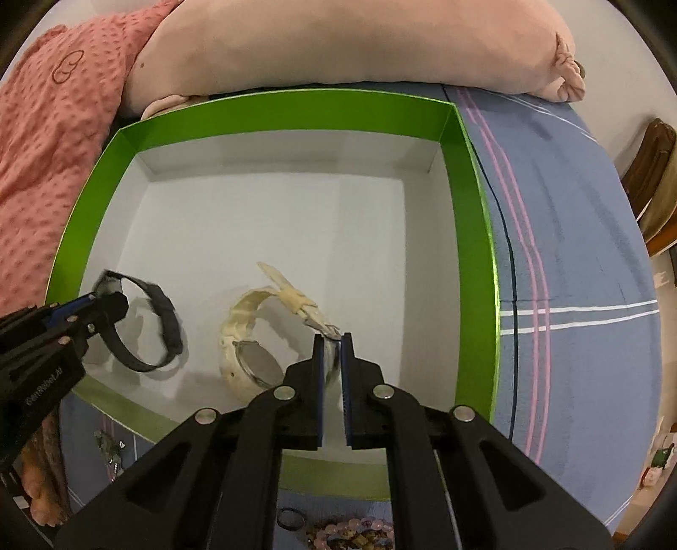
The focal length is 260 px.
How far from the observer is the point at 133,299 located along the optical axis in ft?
0.550

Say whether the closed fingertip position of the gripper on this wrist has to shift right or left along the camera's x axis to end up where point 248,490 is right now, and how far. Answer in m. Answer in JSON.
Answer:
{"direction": "left", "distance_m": 0.020}

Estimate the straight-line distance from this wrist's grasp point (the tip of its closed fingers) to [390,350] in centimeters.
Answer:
4.0

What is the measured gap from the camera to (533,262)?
165mm

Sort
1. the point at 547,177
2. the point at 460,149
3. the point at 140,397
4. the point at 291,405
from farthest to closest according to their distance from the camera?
1. the point at 547,177
2. the point at 140,397
3. the point at 460,149
4. the point at 291,405

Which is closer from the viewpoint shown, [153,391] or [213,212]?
[153,391]

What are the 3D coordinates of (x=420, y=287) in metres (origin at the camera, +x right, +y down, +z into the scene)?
(0.055, 0.007, 0.161)

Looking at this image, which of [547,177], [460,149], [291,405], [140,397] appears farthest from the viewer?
[547,177]

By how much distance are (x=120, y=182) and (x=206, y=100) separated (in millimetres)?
156

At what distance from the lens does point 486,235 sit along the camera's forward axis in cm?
9.7

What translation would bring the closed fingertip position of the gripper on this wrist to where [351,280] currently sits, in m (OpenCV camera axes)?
(0.010, -0.034, 0.037)

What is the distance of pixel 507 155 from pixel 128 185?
37.3 cm

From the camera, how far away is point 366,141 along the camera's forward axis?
0.167m

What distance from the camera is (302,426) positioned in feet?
0.219

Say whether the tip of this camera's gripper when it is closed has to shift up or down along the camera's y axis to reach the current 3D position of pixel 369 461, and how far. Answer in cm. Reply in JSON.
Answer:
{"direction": "down", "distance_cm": 7.6}

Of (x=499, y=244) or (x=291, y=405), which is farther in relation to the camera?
(x=499, y=244)

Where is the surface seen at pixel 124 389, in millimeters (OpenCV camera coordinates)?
(-171, 92, 145)

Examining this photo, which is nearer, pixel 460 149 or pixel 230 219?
pixel 460 149

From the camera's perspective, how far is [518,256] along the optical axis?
167 mm

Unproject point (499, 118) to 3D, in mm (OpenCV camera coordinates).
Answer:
(199, -190, 223)

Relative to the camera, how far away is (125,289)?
171mm

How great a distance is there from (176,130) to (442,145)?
203 mm

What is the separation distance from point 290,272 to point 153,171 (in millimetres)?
185

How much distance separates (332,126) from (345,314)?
127 mm

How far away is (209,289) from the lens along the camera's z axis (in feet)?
0.554

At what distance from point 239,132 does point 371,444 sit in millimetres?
204

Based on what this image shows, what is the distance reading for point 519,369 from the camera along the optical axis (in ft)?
0.466
